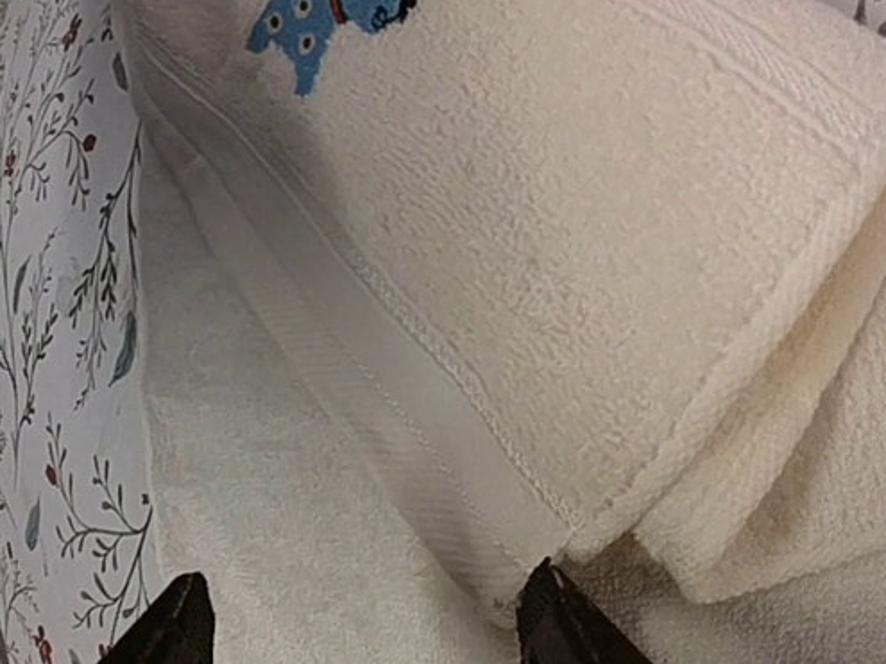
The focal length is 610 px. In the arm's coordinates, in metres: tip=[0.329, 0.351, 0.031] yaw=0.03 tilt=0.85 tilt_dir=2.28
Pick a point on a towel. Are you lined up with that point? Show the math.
Towel: pixel (553, 187)
Where the gripper would land, going straight down: (432, 571)
Offset right in the picture ≈ 0.034 m
Offset up in the picture ≈ 0.065 m
Picture right, in the arm's axes = (cos(yaw), sin(yaw)) = (cos(0.03), sin(0.03)) = (1.000, 0.030)
Picture up, in the arm's axes = (-sin(yaw), cos(yaw)) = (-0.030, 1.000)
Move = offset right × picture right + offset up × picture up = 0.034 × (1.000, 0.030) + 0.065 × (-0.030, 1.000) = (0.032, 0.066) m
New position = tip + move = (0.329, 0.351) + (0.032, 0.066) = (0.361, 0.417) m
Length of the move = √(0.032² + 0.066²) = 0.073 m
Lined up (within 0.02 m)? 0.073 ≥ 0.02, so no
